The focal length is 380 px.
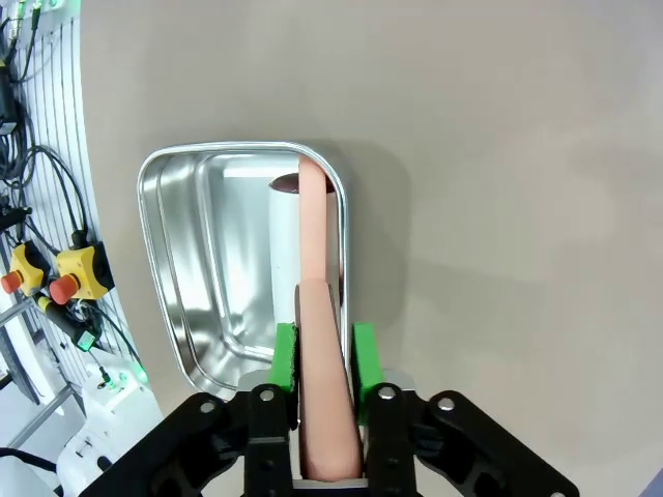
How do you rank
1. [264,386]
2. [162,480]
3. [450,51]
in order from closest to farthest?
[162,480] → [264,386] → [450,51]

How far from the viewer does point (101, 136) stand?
0.861 ft

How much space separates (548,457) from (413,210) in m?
0.259

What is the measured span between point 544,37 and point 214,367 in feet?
1.038

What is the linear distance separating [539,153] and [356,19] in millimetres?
128

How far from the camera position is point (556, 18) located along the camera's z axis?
0.499ft

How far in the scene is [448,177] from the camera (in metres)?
0.207

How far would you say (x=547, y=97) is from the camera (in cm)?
17.3

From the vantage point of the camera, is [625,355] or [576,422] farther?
[576,422]

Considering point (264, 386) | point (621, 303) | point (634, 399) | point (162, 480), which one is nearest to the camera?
point (162, 480)

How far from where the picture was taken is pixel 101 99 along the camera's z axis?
0.249 metres

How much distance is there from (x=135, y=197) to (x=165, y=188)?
0.080 metres

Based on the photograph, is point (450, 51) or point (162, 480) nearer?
point (162, 480)

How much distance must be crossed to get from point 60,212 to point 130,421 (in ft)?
1.268

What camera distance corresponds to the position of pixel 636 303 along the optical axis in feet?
0.647

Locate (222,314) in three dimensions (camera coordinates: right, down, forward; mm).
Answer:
(-87, 47, 287)

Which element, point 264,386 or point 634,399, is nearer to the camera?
point 264,386

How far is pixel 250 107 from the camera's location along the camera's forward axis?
22.3 cm

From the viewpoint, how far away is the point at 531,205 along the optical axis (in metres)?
0.198

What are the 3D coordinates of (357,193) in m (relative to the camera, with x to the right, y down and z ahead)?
(0.015, -0.038, 0.226)

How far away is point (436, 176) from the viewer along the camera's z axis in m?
0.209

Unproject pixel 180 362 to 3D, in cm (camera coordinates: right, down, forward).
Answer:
(-10.9, 7.8, 24.8)

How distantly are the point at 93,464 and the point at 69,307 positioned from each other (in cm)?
29.8
